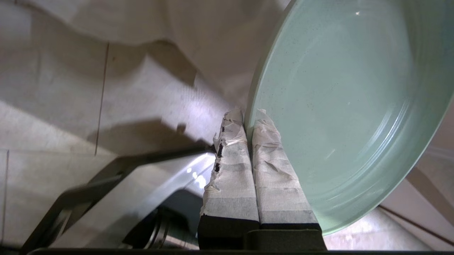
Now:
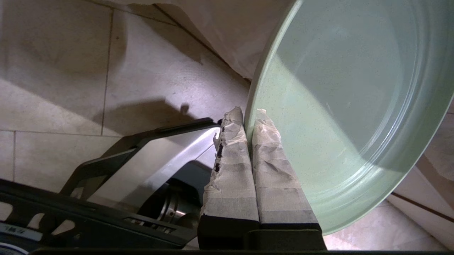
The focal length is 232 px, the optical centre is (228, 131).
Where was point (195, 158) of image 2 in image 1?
[185, 186]
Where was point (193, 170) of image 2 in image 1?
[183, 198]
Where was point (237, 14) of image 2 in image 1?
[224, 43]
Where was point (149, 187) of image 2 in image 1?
[134, 216]
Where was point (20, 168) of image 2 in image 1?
[12, 187]
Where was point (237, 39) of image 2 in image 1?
[226, 66]
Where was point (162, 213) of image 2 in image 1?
[150, 241]
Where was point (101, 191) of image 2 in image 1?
[85, 218]
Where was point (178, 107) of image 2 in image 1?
[174, 127]
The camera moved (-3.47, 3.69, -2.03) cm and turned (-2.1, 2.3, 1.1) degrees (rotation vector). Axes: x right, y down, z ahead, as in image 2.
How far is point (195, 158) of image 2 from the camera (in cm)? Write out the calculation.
Match in image 1: (185, 186)
Lens distortion: small
With the camera's turn undone = (185, 186) rotated by (2.1, -2.3, -1.1) degrees = (177, 178)
Disparity in y = 178 - 158 = 20 px
Pixels from centre = 178 - 131 = 47 px
Depth = (focal length * move down - pixels from centre * move ahead) / disparity = (232 * 3.69 - 47 * (-2.03)) / 20 = (856.08 - (-95.41)) / 20 = 951.49 / 20 = 47.6 cm
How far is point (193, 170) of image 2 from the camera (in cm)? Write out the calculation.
Match in image 1: (183, 198)
Lens distortion: small
With the camera's turn undone = (183, 198) rotated by (2.1, -2.3, -1.1) degrees = (175, 190)
Disparity in y = 190 - 170 = 20 px
Pixels from centre = 190 - 131 = 59 px
Depth = (focal length * move down - pixels from centre * move ahead) / disparity = (232 * 3.69 - 59 * (-2.03)) / 20 = (856.08 - (-119.77)) / 20 = 975.85 / 20 = 48.8 cm
